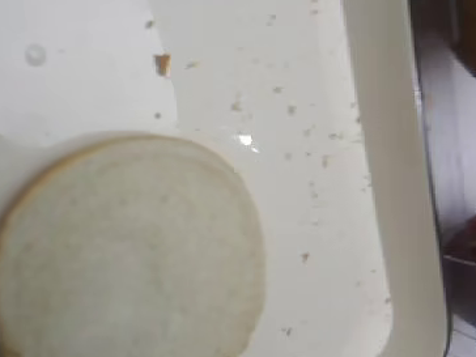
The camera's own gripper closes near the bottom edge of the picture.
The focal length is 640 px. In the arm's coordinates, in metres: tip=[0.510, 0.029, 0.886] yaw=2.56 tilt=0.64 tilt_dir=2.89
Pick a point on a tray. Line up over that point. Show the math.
Tray: pixel (391, 250)
Going straight down, the gripper lands at: (64, 256)
Gap right in the picture ≈ 0.142 m
Gap up in the picture ≈ -0.020 m
Picture right, in the arm's axes = (cos(yaw), sin(yaw)) = (cos(2.56), sin(2.56)) = (-0.836, 0.549)
Picture up, in the arm's axes = (-sin(yaw), cos(yaw)) = (-0.549, -0.836)
Move = gap right * picture right + gap up * picture up = 0.142 * (-0.836, 0.549) + (-0.020) * (-0.549, -0.836) = (-0.108, 0.095) m
Goal = tip + move = (0.510, 0.029) + (-0.108, 0.095) = (0.402, 0.124) m
Length of the move = sqrt((-0.108)^2 + 0.095^2) = 0.144 m
Lined up to begin with (within 0.02 m)? 0.144 >= 0.02, so no
